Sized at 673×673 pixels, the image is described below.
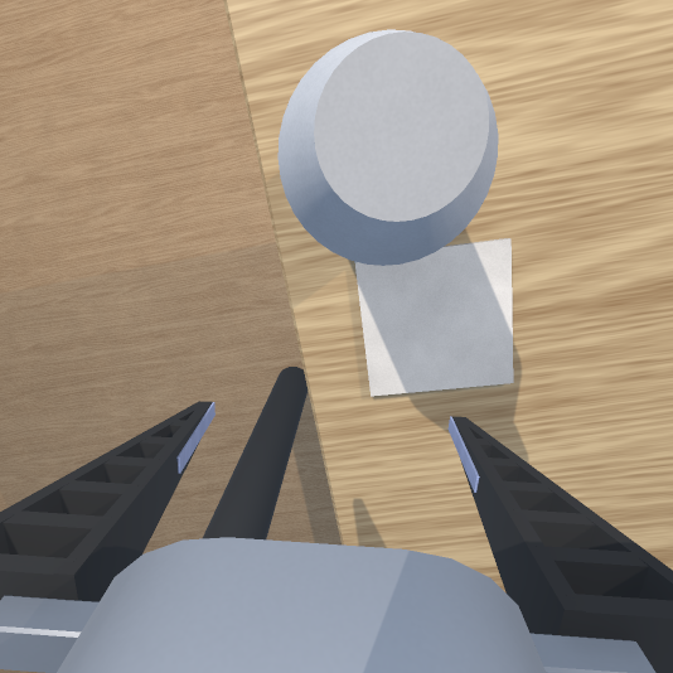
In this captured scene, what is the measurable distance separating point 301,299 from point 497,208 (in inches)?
4.47

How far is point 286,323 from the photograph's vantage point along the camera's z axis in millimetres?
1159

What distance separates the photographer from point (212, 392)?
4.047 ft

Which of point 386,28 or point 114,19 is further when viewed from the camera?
point 114,19

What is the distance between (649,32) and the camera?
0.658 ft

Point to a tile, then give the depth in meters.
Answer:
[439,319], 0.242 meters

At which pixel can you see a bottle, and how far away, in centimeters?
(388, 146), 7.7 centimeters

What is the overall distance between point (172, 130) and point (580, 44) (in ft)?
3.377

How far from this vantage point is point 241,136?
3.365 ft

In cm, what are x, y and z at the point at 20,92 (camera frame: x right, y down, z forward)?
(-74.7, -57.7, 102.2)

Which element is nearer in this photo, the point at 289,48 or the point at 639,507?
the point at 289,48

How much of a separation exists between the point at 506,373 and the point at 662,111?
5.75 inches

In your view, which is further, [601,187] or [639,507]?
[639,507]

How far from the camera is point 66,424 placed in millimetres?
1292

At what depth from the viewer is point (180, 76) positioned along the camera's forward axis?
99.3 cm

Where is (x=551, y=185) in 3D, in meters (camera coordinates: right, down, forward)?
(0.108, -0.076, 0.222)

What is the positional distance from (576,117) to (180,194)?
1.025 metres

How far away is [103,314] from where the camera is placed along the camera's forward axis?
1180 millimetres

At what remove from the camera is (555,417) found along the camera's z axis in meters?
0.261
